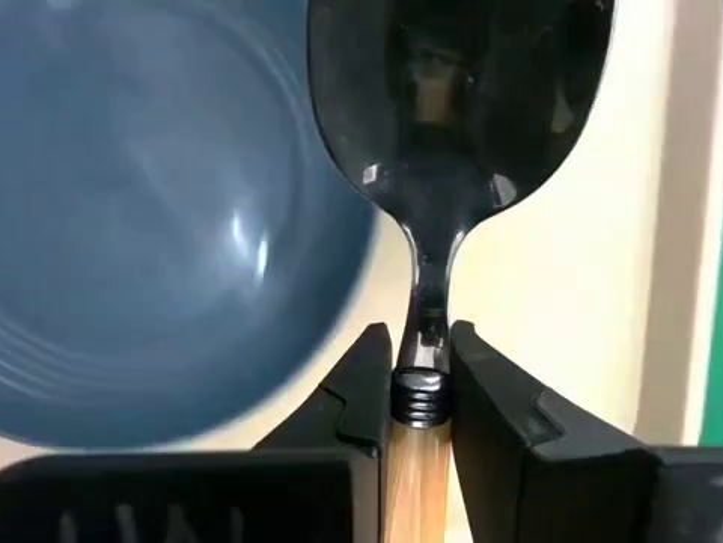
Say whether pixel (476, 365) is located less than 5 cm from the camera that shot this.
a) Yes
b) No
b
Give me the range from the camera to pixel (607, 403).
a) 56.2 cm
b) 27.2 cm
b
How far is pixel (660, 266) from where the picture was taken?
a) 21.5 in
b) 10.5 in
b
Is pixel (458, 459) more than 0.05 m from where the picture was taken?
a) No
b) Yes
b
